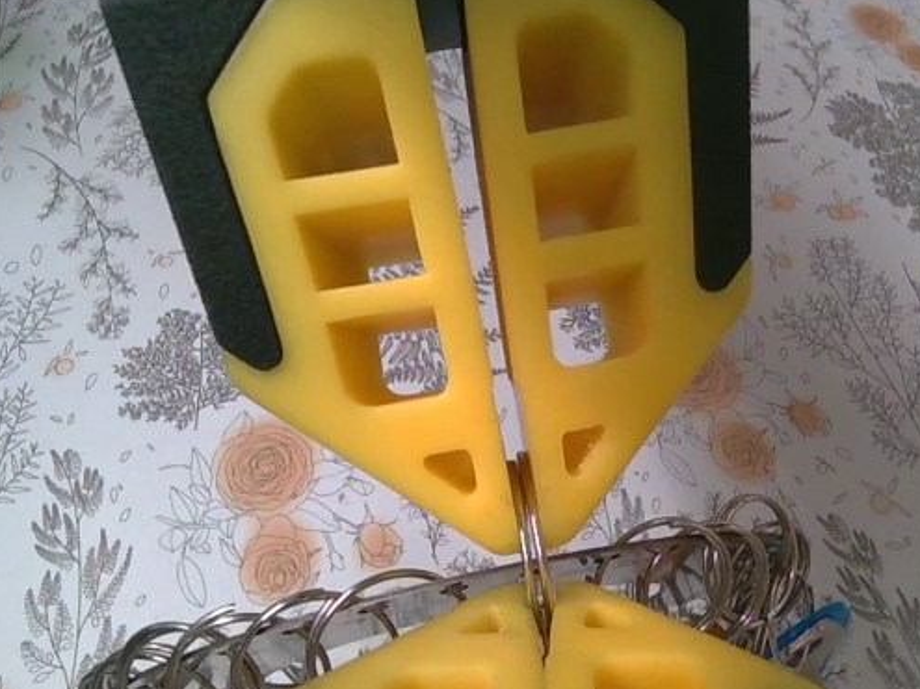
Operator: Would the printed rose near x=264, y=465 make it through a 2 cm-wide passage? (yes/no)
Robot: No.
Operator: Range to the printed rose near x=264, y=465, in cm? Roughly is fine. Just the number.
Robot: 30
